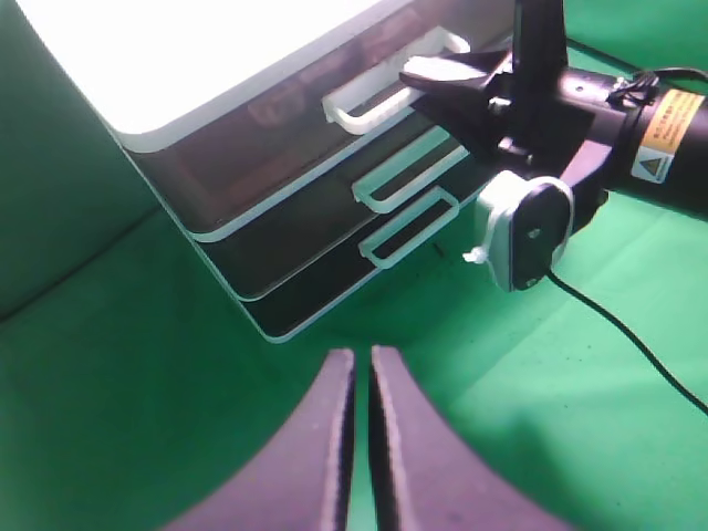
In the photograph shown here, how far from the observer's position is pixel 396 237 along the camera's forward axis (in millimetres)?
516

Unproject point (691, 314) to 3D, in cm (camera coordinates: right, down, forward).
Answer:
(30.5, 6.1, 49.5)

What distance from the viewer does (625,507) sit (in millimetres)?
421

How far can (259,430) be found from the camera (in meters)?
0.493

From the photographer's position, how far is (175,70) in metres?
0.318

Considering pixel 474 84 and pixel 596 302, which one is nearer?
pixel 474 84

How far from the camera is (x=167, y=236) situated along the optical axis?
628 mm

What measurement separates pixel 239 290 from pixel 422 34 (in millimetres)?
239

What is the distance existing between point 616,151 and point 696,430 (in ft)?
0.964

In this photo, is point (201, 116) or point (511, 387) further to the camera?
point (511, 387)

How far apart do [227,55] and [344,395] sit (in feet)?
0.898

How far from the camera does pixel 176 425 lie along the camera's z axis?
19.93 inches

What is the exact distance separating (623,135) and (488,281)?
28.2 cm

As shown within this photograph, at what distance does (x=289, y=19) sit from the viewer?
1.090 ft

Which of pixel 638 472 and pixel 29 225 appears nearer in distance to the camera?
pixel 638 472

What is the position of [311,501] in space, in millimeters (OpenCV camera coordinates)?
(-5, 31, 66)

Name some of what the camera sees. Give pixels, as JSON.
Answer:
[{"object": "black cable", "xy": [634, 341]}]

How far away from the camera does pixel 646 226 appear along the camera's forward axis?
1.805ft
